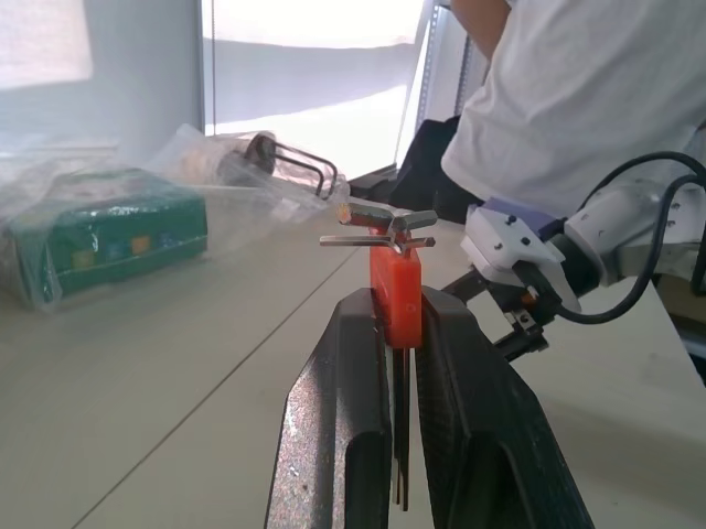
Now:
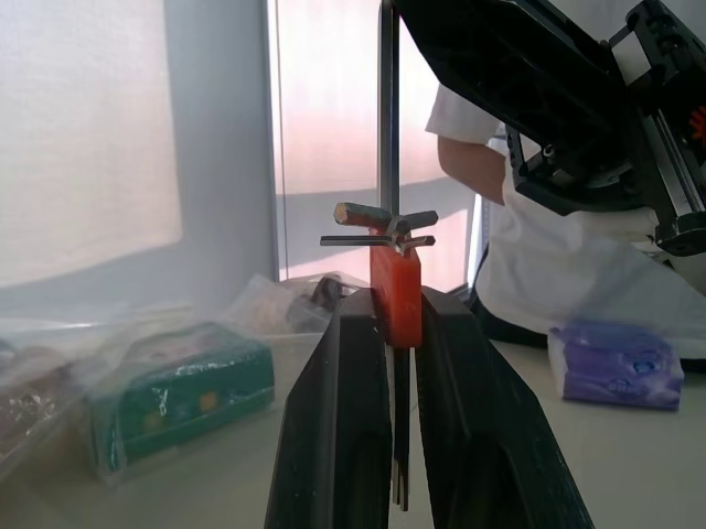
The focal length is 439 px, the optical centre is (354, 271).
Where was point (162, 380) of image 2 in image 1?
[93, 219]
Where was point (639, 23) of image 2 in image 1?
moved
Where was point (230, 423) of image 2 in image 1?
[162, 267]
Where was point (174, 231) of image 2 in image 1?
[84, 67]
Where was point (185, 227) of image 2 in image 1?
[98, 61]
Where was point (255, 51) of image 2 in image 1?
out of view
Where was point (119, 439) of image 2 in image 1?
[50, 272]
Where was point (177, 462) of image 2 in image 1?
[111, 298]
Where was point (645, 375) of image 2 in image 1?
hidden
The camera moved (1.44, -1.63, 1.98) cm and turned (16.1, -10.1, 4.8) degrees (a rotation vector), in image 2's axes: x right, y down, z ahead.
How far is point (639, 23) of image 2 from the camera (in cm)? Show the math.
Same point in image 1: it moved, so can't triangulate
Estimated depth: about 12.9 cm
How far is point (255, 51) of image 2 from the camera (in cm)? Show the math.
Same point in image 1: out of view, so can't triangulate
Estimated depth: about 97.3 cm
